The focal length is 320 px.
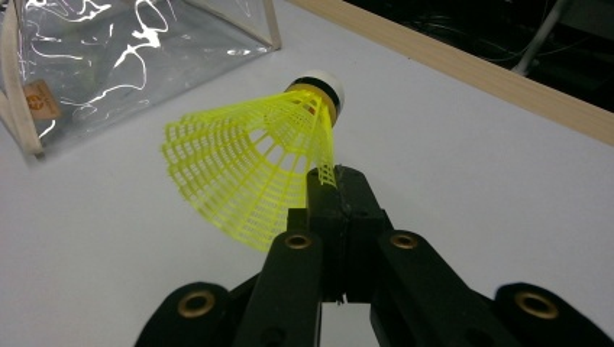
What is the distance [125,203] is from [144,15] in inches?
11.36

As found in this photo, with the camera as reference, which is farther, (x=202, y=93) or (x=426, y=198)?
(x=202, y=93)

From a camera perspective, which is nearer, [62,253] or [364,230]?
[364,230]

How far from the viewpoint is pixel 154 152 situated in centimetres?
24.9

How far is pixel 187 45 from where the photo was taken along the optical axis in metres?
0.348

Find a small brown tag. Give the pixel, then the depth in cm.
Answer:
[41,100], 24.8 cm

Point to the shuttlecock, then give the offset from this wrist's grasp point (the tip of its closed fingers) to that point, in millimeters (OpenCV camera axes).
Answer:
(249,166), offset (-36, -12, 38)

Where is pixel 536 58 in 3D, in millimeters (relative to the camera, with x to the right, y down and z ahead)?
(1095, -549, 1478)

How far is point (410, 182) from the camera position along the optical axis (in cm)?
23.2

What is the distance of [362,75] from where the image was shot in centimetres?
31.7

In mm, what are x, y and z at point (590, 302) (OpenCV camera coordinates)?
(164, 74, 180)

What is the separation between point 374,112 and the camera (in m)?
0.282

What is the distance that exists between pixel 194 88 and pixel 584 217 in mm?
330

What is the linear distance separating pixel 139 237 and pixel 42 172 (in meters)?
0.106

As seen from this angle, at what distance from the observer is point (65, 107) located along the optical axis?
10.04 inches

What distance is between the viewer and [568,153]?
24.9cm

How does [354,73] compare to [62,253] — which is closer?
[62,253]

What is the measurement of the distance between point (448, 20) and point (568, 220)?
1.852 metres

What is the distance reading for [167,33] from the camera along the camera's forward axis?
362mm
